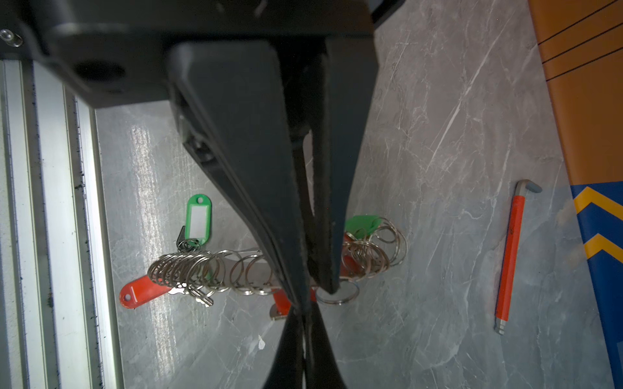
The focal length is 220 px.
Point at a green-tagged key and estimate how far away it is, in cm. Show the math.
Pixel: (200, 204)
Endpoints: (186, 218), (210, 220)
Size in the image = sqrt((210 - 186)**2 + (220 - 218)**2) = 24 px
Physical size ~ 2.3 cm
Depth = focal length * physical size / size in the image = 220 * 2.3 / 24 = 21.1 cm
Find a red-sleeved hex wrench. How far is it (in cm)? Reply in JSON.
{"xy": [526, 185], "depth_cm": 35.9}
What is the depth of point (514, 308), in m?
0.333
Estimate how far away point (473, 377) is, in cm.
29.9
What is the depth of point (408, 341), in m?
0.276
